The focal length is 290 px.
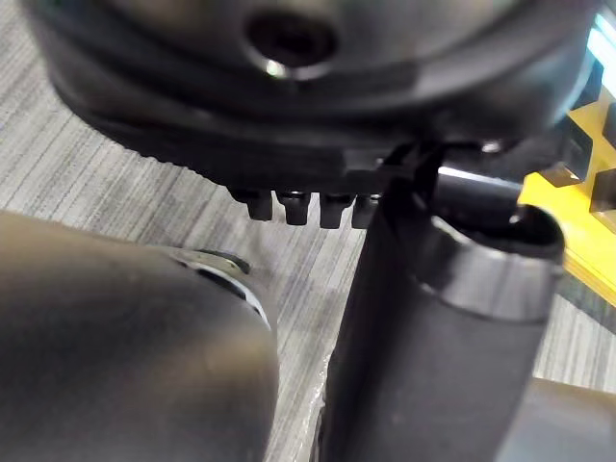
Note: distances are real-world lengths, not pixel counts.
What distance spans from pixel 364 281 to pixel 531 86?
0.045 metres

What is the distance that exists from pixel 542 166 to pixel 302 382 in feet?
2.102

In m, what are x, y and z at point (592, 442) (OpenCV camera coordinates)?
(0.164, 0.118, 0.172)

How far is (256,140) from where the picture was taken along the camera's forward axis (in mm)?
56

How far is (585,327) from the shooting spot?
861 mm

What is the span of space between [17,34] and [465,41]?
80.8 cm

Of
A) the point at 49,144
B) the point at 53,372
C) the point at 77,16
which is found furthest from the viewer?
the point at 49,144

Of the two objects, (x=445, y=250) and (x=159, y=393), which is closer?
(x=445, y=250)

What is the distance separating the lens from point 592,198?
63.2 cm

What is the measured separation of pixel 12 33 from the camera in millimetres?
494

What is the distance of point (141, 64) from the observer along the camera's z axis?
0.147 ft

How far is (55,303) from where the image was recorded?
0.104 metres

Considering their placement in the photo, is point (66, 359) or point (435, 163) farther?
point (66, 359)

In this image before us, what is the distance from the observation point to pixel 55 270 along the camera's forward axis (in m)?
0.113

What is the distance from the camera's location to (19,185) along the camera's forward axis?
493 mm

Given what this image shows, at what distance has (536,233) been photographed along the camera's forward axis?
0.180 ft

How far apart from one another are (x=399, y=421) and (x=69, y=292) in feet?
0.407

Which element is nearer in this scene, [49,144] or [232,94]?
[232,94]

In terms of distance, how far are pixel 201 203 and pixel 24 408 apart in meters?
0.540

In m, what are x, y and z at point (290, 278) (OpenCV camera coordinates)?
(-0.065, 0.067, 0.613)

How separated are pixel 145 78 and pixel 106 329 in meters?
0.097

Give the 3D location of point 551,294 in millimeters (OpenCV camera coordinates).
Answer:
(40, 8, 51)

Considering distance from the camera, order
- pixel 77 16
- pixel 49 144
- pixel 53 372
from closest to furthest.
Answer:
pixel 77 16 → pixel 53 372 → pixel 49 144
